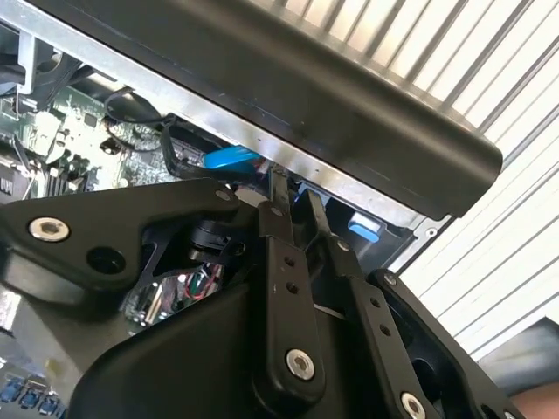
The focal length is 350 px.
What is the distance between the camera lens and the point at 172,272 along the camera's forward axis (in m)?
0.102

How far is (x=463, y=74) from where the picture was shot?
0.889 feet

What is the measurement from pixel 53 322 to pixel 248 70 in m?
0.107

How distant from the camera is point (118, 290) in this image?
6.6cm

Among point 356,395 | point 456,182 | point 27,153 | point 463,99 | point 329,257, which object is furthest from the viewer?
point 27,153

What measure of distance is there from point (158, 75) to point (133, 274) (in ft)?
0.323

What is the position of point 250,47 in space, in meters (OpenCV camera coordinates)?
(-0.011, -0.061, 0.130)

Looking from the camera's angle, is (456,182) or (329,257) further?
(456,182)

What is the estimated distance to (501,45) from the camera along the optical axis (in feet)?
0.842

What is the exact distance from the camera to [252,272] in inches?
3.72

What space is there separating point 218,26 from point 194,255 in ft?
0.278

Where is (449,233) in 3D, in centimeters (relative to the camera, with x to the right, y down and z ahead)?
(17.5, 2.6, 35.2)

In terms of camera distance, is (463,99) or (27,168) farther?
(27,168)

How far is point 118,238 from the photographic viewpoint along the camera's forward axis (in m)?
0.075

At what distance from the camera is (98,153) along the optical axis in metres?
0.334

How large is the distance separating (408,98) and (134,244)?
11.9 centimetres

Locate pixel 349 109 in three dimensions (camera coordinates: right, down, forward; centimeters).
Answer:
(2.9, -3.9, 13.8)

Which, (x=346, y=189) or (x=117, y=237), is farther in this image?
(x=346, y=189)

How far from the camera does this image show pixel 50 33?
13.5 centimetres

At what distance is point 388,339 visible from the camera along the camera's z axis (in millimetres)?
82

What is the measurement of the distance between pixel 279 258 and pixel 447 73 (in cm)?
25.4

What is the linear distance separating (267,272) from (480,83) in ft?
0.900

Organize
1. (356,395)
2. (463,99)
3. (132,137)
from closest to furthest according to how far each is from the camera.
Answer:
1. (356,395)
2. (463,99)
3. (132,137)
